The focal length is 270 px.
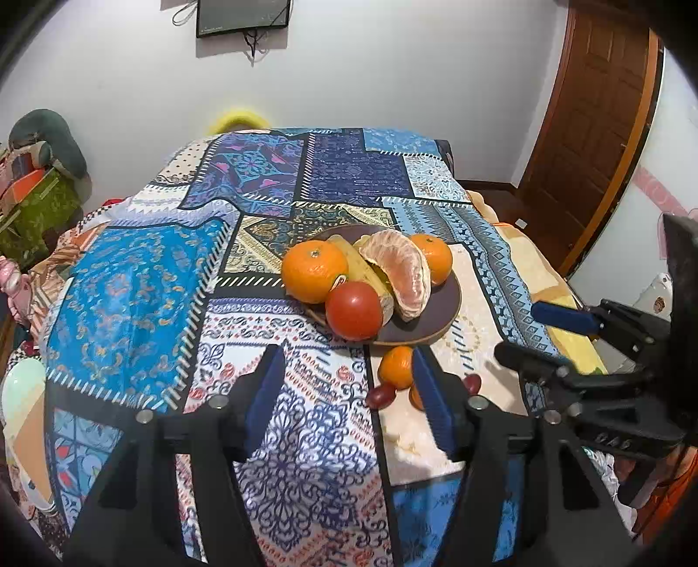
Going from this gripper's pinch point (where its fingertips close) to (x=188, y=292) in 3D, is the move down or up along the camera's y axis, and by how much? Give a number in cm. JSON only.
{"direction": "up", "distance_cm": 2.4}

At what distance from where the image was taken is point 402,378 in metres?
0.213

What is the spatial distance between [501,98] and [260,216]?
1858 mm

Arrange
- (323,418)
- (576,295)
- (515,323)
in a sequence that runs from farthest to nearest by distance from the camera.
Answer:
(576,295) → (515,323) → (323,418)

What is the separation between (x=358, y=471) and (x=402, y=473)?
1.40 inches

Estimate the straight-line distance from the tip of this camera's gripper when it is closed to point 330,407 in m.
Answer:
0.107

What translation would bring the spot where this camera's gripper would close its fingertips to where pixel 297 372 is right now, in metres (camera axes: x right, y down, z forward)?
(-0.047, 0.047, 0.097)

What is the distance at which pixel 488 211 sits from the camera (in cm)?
53.6

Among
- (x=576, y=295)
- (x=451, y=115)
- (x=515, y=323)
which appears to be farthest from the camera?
(x=451, y=115)

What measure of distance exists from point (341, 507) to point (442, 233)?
384mm

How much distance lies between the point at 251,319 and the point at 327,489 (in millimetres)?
173

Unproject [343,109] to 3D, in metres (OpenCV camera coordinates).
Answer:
(-0.036, -0.872, 1.160)

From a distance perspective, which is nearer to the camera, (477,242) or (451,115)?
(477,242)

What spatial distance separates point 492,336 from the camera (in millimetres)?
279

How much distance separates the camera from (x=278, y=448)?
7.09 inches

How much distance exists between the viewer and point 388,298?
25.3 cm

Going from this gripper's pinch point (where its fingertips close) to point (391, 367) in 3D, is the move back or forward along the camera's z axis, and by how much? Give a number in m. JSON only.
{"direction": "forward", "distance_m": 0.087}

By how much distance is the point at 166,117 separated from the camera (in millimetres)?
858

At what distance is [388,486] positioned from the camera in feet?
0.529

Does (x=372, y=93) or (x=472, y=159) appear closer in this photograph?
(x=372, y=93)

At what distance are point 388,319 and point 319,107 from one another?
125.0cm

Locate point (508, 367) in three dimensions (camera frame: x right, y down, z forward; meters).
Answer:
(0.095, 0.051, 0.135)

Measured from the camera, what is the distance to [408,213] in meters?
0.443

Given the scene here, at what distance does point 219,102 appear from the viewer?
924mm

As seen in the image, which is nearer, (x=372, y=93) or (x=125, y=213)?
(x=125, y=213)

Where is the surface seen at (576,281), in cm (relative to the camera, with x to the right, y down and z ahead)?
(117.1, 0.2, 101.6)

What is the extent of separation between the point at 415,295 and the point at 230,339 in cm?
18.2
